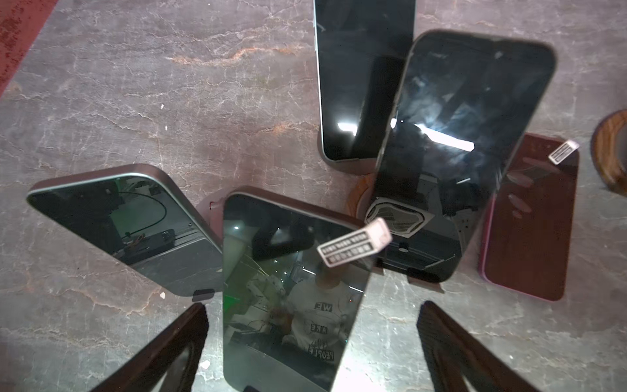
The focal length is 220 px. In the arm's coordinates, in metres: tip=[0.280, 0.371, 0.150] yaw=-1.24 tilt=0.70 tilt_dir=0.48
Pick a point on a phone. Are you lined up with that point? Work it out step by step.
Phone: pixel (475, 80)
Where the gripper would land if lowered straight down: (310, 308)
Error right in the image ≈ 0.090 m
Error up in the image ≈ 0.108 m
Image right, in the arm's axes = (cos(yaw), sin(yaw)) = (cos(-1.24), sin(-1.24)) = (0.325, -0.946)
Image up, in the arm's axes = (-sin(yaw), cos(yaw)) = (0.946, 0.325)
Move = error right × image right + error up × image up = 0.090 × (0.325, -0.946) + 0.108 × (0.946, 0.325) = (0.131, -0.050) m
Goal = tip + move = (0.280, 0.371) + (0.131, -0.050) = (0.411, 0.321) m
Length of the move = √(0.131² + (-0.050)²) = 0.140 m
Lined up (within 0.02 m)? 0.140 ≥ 0.02, so no
